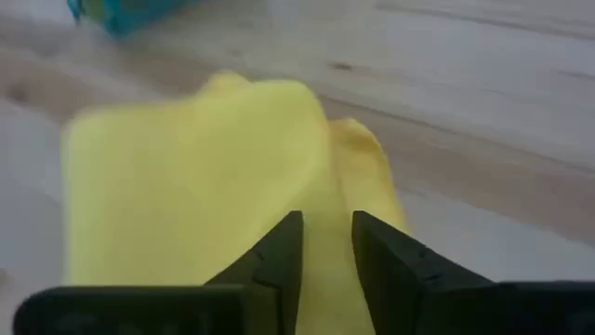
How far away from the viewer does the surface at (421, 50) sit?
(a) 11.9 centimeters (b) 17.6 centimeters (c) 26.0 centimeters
b
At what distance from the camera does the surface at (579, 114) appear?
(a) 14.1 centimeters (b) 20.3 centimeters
a
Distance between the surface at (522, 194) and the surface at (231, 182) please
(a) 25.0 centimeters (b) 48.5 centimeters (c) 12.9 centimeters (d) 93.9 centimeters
c
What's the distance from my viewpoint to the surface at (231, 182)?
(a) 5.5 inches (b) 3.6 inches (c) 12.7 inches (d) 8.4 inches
a
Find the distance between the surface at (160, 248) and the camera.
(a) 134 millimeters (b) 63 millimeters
a
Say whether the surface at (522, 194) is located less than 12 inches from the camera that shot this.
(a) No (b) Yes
b
